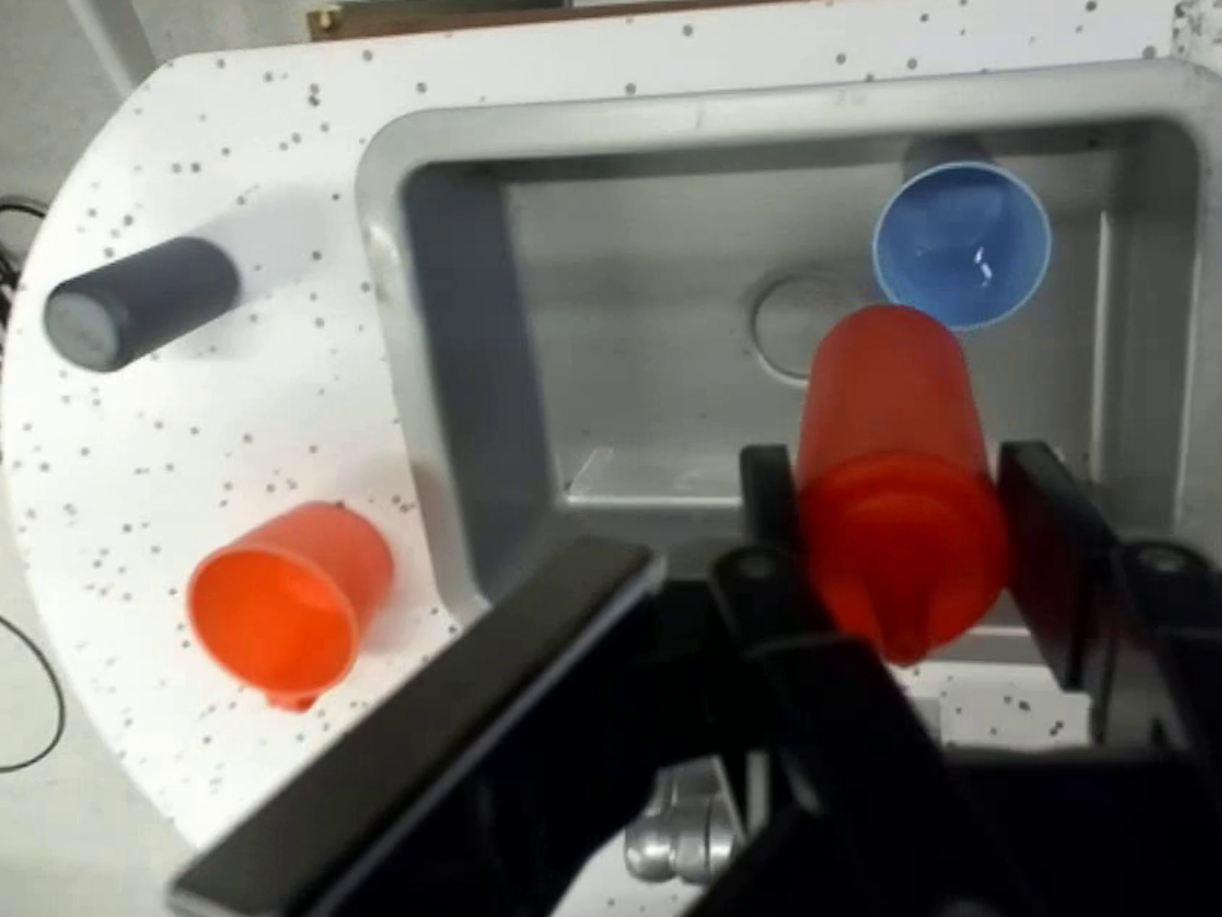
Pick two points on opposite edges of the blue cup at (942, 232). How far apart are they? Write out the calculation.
Physical size ≈ 5.0 cm
Edge pixels: (884, 205), (1045, 280)
Size in the image = sqrt((1045 - 884)^2 + (280 - 205)^2) = 178 px
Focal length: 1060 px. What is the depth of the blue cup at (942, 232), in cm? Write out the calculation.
Distance from the camera = focal length * physical size / size in the image = 1060 * 5.0 / 178 = 29.8 cm
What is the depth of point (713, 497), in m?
0.406
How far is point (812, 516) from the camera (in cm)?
15.5
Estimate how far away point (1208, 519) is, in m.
0.300
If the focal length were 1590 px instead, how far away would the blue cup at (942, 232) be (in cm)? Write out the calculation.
Distance from the camera = focal length * physical size / size in the image = 1590 * 5.0 / 178 = 44.7 cm
